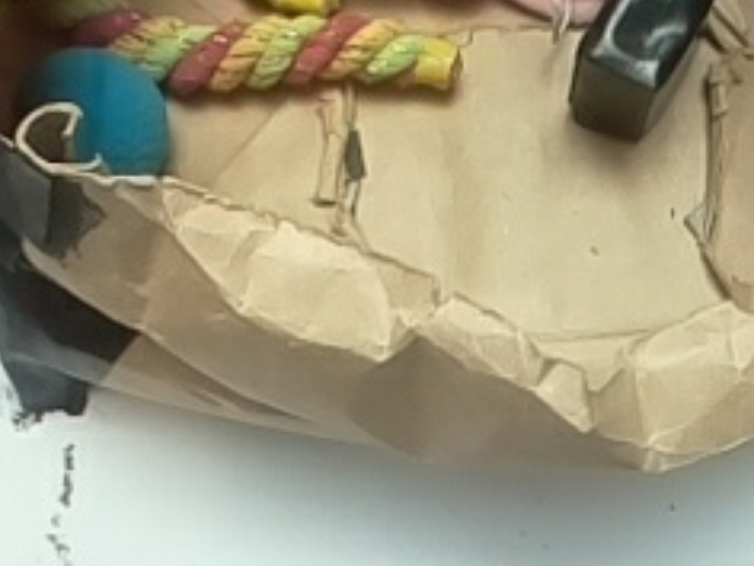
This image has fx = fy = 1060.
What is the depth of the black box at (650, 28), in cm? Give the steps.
Real size ≈ 2.3 cm
Edges: (605, 5), (688, 47)
Apparent size = √((688 − 605)² + (47 − 5)²) = 93 px
Distance = focal length × real size / apparent size = 1060 × 2.3 / 93 = 26.2 cm
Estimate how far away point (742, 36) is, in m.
0.291
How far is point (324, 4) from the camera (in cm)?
28.6
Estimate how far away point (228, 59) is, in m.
0.282
